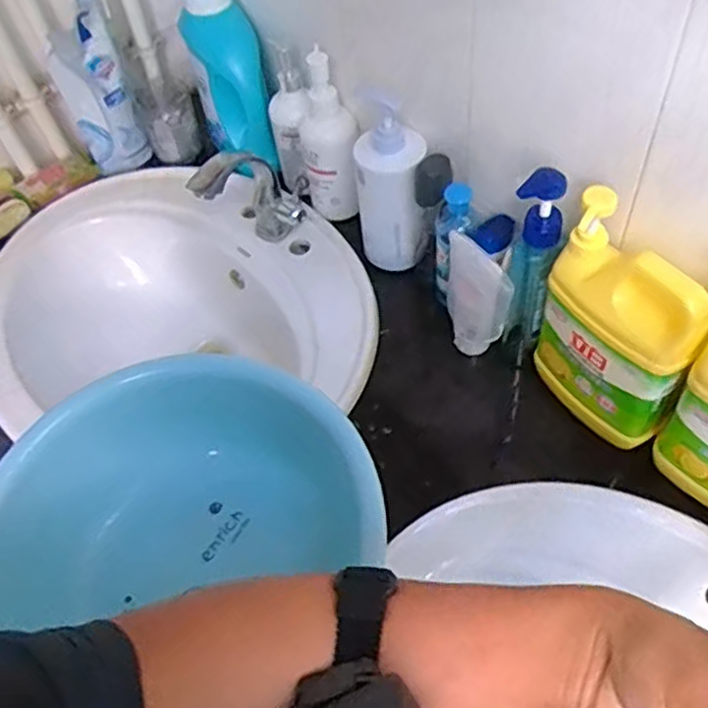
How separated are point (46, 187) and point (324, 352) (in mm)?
503

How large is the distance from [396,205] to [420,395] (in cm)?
21.9

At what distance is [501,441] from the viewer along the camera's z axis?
744 mm

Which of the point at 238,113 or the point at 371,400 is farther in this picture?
the point at 238,113

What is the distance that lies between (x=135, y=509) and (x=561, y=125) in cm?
53.6

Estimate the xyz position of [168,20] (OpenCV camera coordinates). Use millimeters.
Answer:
(-273, -495, 1033)

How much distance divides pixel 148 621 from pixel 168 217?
0.78 m

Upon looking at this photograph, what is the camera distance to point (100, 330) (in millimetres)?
938

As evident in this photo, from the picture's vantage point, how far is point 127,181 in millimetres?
1002

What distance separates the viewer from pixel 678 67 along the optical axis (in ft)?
1.61

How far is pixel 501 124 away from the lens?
0.68 metres

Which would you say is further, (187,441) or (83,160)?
(83,160)

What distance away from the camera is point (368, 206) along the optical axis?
0.81 meters

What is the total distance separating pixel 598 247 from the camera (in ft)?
1.97

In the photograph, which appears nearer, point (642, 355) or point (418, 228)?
point (642, 355)

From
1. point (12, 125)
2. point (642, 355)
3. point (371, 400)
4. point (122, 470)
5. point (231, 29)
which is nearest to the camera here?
point (642, 355)

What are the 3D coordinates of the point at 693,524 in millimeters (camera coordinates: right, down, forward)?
(310, 155, 620)

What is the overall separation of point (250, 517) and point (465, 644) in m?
0.42

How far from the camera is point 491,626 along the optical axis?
0.30 meters

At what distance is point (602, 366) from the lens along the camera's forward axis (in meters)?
0.63

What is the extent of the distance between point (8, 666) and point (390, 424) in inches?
19.71

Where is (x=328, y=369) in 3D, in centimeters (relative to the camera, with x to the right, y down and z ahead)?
(-2.8, 1.8, 78.8)

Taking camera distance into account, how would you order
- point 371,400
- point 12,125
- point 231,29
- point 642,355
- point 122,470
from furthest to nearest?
point 12,125
point 231,29
point 371,400
point 122,470
point 642,355
